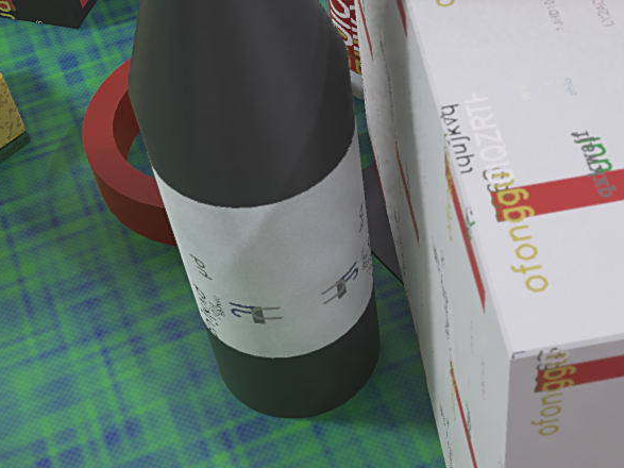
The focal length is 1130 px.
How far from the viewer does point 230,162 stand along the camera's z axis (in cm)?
29.2

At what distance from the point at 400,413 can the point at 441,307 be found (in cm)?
10.2

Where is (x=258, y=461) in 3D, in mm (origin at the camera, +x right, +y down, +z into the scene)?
(-18, 77, 387)

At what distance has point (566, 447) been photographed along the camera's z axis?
226mm

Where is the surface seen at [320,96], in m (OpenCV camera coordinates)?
(0.002, -0.035, 0.291)

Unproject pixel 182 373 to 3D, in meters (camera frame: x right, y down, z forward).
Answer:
(-0.047, 0.051, 0.412)

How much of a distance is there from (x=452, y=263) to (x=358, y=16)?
179mm

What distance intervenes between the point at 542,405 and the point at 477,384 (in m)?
0.039

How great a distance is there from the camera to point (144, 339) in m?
0.424

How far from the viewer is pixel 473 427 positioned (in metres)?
0.273

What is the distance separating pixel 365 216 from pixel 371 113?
0.313 ft

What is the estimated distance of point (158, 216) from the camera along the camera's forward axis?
0.437 metres

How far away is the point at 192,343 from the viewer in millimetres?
420

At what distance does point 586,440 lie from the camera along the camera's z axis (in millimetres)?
225

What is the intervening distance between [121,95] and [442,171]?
0.833 feet

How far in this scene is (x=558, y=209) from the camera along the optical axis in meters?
0.216

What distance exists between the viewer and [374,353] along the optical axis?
0.399 meters
